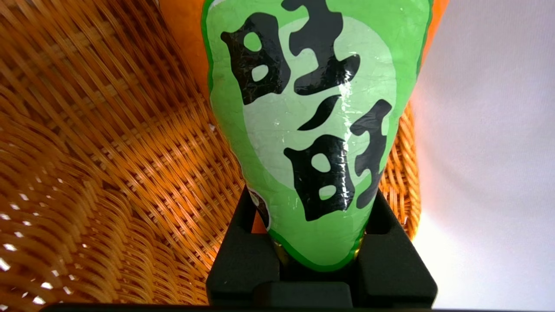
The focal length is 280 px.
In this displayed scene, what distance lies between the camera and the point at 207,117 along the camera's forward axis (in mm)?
171

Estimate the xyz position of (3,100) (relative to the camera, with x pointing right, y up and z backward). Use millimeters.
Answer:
(-110, 23, -111)

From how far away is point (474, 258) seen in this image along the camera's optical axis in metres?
0.276

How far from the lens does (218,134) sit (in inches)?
7.12

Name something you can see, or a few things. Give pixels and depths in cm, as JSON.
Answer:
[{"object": "green snack packet", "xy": [312, 129], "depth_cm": 5.5}]

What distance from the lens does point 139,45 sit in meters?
0.140

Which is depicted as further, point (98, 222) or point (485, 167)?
point (485, 167)

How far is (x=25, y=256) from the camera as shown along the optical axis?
0.294 ft

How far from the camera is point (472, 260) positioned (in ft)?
0.921

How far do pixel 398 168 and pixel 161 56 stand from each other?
0.548 ft

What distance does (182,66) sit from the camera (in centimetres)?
15.4

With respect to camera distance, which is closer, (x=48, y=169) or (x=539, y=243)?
(x=48, y=169)

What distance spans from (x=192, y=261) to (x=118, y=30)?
0.148m

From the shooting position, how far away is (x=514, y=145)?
0.566ft

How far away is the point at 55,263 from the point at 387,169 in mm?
191

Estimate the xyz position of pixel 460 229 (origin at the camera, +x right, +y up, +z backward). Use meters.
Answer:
(0.164, -0.065, -0.253)

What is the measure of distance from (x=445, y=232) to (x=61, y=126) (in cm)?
30.2

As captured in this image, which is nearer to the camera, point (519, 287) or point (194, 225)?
point (194, 225)
